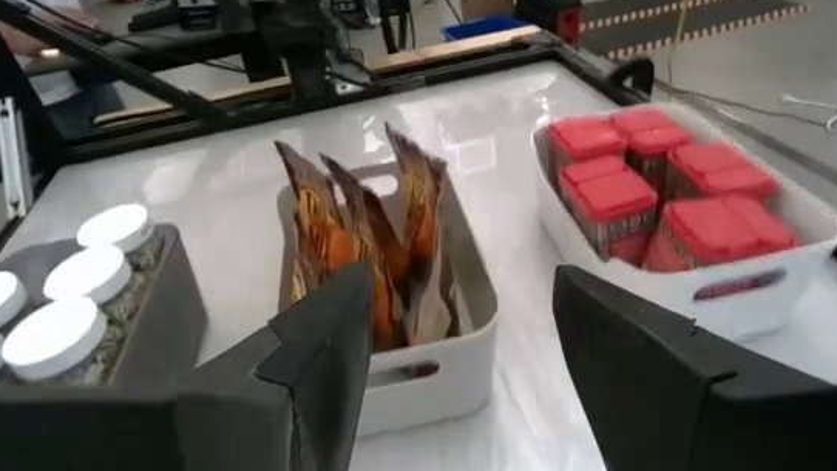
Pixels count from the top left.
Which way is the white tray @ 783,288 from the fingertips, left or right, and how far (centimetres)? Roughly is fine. It's 21cm right.
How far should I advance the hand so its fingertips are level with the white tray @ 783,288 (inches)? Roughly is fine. 7in in the pointing direction.
